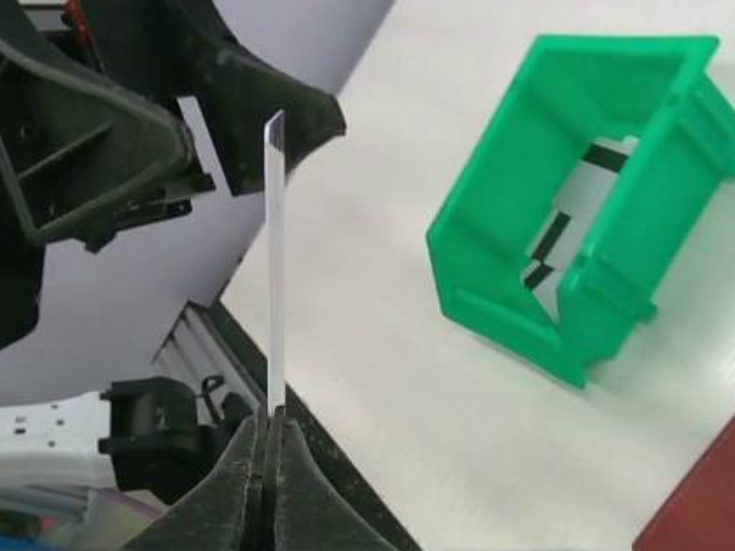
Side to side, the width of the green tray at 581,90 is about 12.9 centimetres.
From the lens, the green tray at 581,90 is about 42.6 centimetres away.
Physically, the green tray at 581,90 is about 18.6 centimetres in length.
